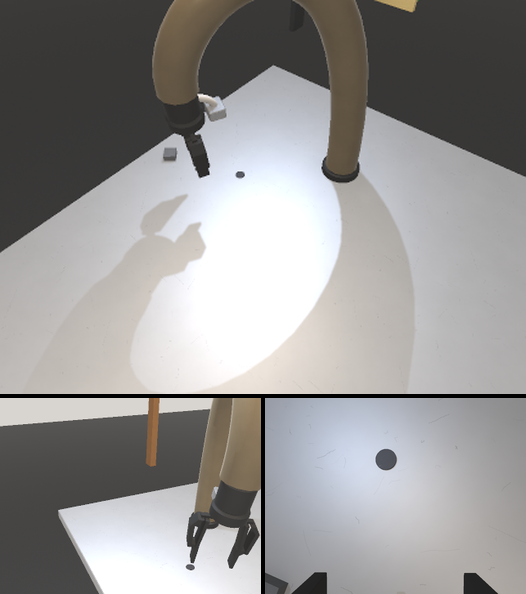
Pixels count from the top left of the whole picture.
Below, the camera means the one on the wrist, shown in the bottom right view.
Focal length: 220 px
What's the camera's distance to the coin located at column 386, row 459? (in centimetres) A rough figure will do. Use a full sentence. The coin located at column 386, row 459 has a depth from the camera of 23 centimetres.
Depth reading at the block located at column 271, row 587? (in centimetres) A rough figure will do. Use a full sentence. The depth at the block located at column 271, row 587 is 21 centimetres.
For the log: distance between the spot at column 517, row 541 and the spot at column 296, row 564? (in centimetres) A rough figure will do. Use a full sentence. Measured in 3D, the distance from the spot at column 517, row 541 to the spot at column 296, row 564 is 23 centimetres.
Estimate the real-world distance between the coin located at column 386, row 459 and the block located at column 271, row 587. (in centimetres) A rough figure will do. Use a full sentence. A string stretched from the coin located at column 386, row 459 to the block located at column 271, row 587 would measure 17 centimetres.
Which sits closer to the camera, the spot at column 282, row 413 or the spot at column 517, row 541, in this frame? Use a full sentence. Checking the spot at column 282, row 413 against the spot at column 517, row 541, the one with less depth is the spot at column 517, row 541.
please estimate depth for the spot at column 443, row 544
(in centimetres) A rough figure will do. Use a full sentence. Seen from the camera, the spot at column 443, row 544 lies at a depth of 21 centimetres.
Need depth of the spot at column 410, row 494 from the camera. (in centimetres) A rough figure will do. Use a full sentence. Along the camera's viewing axis, the spot at column 410, row 494 is 22 centimetres out.
